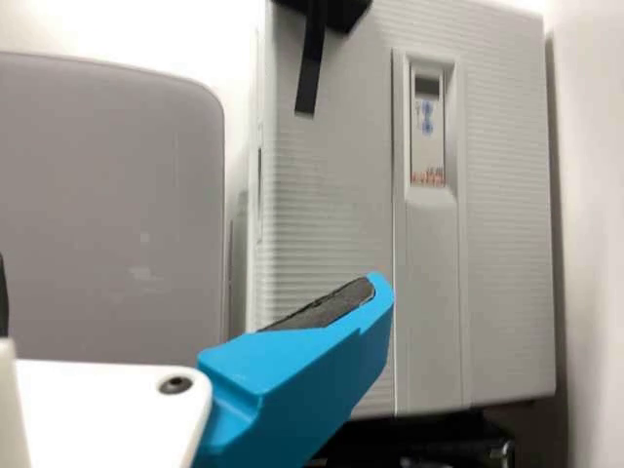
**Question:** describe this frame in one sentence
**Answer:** A blue gripper finger with a dark pad and a white mount is in front of a light grey ribbed appliance with a narrow control panel, with a smooth grey rounded-corner panel to the left.

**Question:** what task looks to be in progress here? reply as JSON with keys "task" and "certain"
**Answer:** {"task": "possibly approaching the front of an appliance, maybe to open it", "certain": false}

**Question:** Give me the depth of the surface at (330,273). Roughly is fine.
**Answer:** Roughly 36 cm.

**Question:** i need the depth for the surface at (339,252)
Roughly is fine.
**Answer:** Roughly 37 cm.

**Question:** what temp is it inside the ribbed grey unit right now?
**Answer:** Can't tell the inside temperature from this photo.

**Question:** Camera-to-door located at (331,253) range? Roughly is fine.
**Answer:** Roughly 37 cm.

